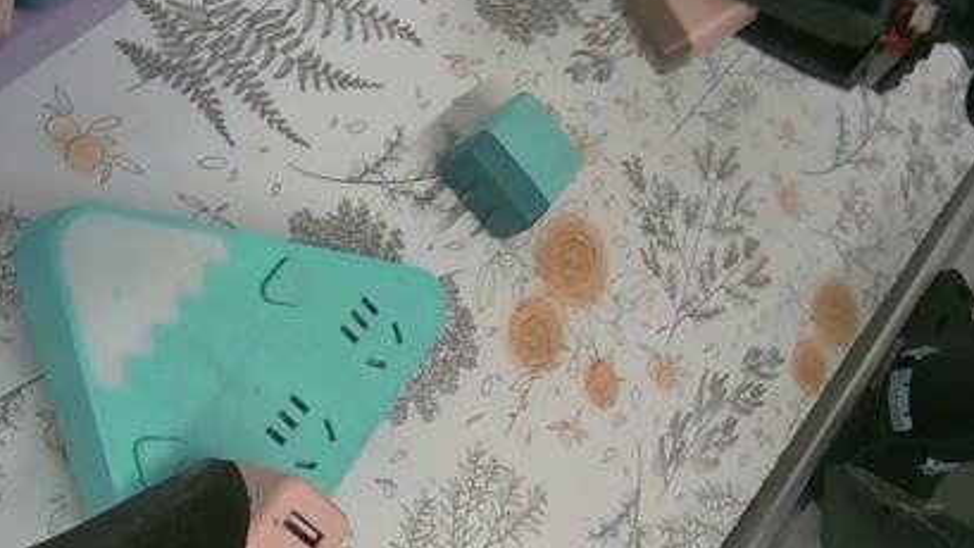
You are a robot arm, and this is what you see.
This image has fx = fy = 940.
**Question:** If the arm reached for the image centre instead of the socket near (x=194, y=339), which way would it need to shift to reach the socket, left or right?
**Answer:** left

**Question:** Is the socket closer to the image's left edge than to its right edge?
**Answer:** yes

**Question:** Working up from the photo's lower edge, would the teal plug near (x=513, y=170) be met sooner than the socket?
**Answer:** no

